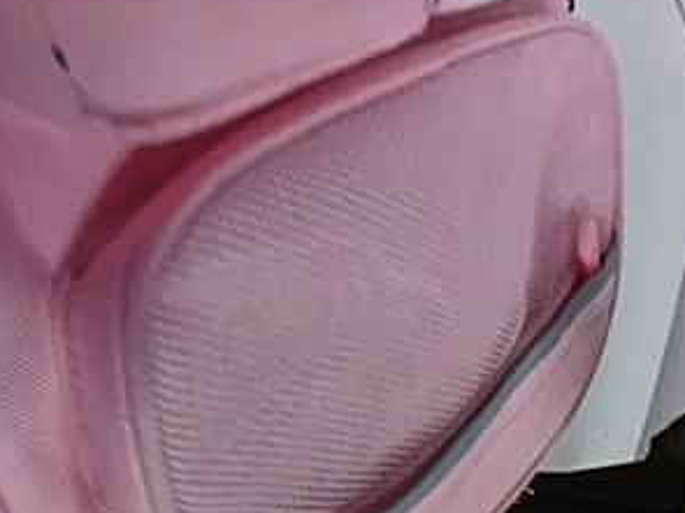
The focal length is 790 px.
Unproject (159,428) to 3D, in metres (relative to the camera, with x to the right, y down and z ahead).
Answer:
(-0.032, 0.030, 0.135)

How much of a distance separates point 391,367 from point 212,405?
4.7cm

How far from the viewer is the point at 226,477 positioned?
0.14 meters

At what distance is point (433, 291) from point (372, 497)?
50mm

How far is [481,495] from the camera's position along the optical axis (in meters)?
0.23

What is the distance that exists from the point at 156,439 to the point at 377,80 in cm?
8.7

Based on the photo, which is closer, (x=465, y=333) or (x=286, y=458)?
(x=286, y=458)

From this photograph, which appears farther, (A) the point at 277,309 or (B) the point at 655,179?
(B) the point at 655,179

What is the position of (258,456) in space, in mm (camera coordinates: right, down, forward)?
(-16, 38, 148)

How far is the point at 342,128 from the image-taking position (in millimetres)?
158

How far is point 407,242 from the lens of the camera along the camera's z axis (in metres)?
0.18

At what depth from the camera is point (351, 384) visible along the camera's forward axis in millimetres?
163

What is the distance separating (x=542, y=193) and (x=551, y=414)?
3.11 inches

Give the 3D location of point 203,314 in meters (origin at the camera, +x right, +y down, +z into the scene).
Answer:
(-0.024, 0.010, 0.138)

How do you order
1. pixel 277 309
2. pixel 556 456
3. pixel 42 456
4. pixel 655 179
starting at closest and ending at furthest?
pixel 42 456
pixel 277 309
pixel 556 456
pixel 655 179

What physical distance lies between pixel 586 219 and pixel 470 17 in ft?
0.29

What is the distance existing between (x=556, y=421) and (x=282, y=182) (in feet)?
0.52

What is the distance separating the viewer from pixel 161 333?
0.434 ft

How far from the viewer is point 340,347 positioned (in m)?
0.17

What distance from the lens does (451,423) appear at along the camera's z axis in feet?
0.65

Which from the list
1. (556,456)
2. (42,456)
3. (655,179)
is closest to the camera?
(42,456)

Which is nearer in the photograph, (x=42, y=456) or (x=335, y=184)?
(x=42, y=456)

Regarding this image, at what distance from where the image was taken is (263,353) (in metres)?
0.15
